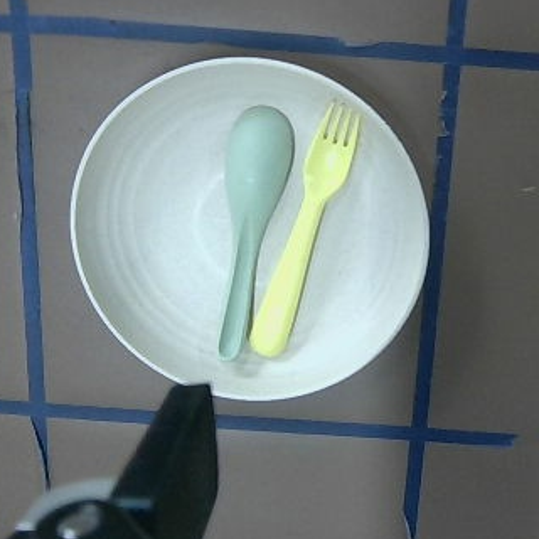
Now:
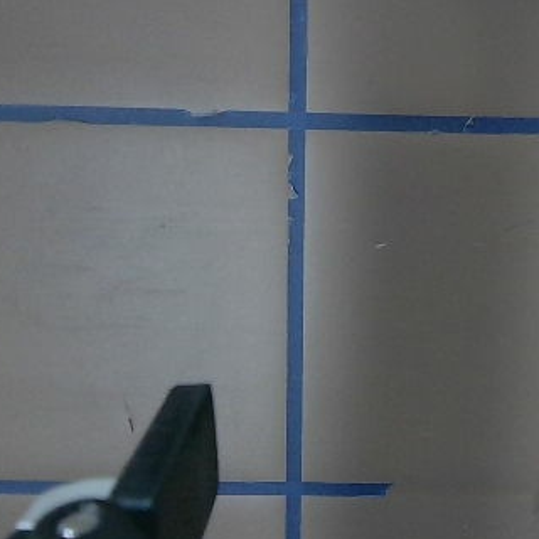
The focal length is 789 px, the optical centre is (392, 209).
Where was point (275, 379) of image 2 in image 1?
[407, 322]
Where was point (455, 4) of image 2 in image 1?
out of view
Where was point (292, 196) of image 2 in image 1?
[442, 133]
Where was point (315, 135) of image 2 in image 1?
[471, 72]
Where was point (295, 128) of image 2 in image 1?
[451, 64]
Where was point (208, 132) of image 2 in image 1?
[361, 62]
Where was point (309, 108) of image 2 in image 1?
[467, 43]
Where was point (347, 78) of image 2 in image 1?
[509, 13]
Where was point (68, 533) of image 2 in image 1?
on the gripper
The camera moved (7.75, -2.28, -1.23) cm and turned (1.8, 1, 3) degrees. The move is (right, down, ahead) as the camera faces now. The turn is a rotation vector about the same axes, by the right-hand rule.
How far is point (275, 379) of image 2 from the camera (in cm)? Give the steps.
Same point in image 1: (407, 322)
Lens distortion: small
With the camera's turn undone = (407, 322) rotated by (-1.8, -1, -3) degrees = (400, 347)
Parallax in x = 400 − 275 = 125 px
Pixels from centre = 400 − 392 = 8 px
Depth = (focal length × move right − pixels from centre × move ahead) ÷ parallax = (789 × 7.75 − 8 × (-1.23)) ÷ 125 = (6114.75 − (-9.84)) ÷ 125 = 6124.59 ÷ 125 = 49.0 cm
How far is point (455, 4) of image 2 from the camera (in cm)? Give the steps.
Same point in image 1: out of view, so can't triangulate
Depth ≈ 44.5 cm
